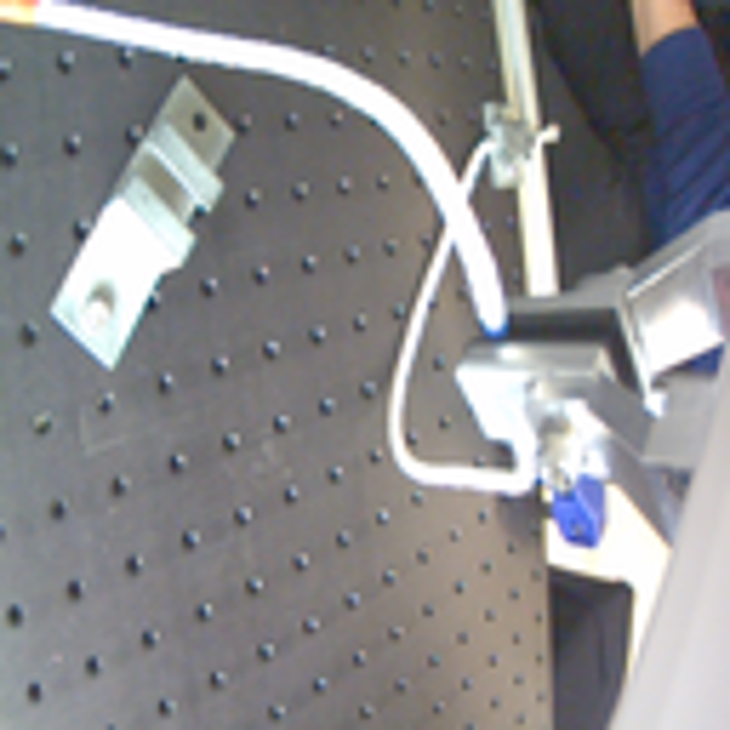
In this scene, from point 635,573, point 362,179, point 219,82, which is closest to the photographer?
point 219,82

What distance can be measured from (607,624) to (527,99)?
63.0cm

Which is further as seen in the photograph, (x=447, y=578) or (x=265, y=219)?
(x=447, y=578)

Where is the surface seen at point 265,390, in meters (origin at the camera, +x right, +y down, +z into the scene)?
(-0.043, 0.007, 0.268)

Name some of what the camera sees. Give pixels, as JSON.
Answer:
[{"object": "cable", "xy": [407, 345]}]

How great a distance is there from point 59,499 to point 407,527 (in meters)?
0.181

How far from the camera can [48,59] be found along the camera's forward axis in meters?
0.204

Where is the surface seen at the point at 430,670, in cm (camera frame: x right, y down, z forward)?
(4.0, 13.2, 33.8)

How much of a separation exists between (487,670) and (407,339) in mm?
176

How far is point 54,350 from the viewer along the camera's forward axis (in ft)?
0.690

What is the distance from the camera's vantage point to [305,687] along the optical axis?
11.18 inches

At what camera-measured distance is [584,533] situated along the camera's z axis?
1.331ft

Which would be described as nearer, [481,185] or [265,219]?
[265,219]

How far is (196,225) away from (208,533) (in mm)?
98

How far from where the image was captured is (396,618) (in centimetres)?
32.0

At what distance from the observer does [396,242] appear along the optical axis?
314mm

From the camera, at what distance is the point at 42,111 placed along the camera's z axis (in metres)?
0.203

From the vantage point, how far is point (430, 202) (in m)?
0.330
